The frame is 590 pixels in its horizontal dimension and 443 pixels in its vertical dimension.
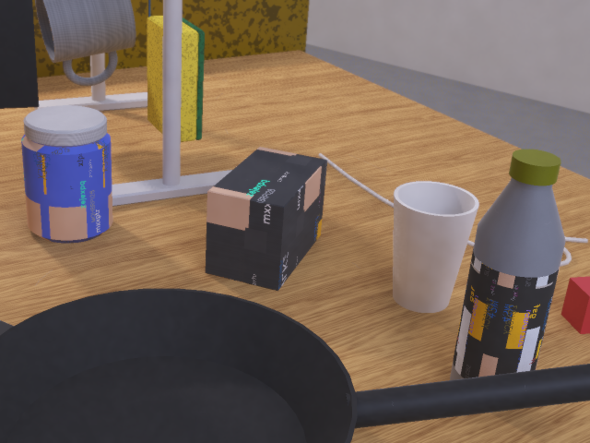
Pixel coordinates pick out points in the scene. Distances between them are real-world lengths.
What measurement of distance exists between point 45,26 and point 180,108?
0.240m

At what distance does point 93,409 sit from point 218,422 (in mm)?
83

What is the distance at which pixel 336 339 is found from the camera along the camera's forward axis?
2.159 feet

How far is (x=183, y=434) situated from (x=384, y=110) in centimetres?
72.5

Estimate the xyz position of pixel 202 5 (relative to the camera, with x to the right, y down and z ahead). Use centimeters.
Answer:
(-14.2, -33.0, 130.4)

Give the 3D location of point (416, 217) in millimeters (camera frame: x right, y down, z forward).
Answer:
(93, -3, 661)

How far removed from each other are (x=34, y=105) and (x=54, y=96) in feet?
1.573

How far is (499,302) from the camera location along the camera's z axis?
0.561 meters

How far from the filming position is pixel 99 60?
3.507 feet

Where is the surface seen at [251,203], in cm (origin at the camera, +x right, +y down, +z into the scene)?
(-3.6, -1.5, 69.1)

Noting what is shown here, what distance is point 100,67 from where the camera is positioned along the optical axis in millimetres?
1074

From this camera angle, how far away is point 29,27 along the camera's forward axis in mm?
648

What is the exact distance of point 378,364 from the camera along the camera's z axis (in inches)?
24.90

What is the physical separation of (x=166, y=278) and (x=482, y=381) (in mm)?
305

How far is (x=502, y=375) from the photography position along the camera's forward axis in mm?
526

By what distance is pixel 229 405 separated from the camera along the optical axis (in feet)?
1.868

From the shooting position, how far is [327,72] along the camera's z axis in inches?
52.28

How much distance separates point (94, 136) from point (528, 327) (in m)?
0.395
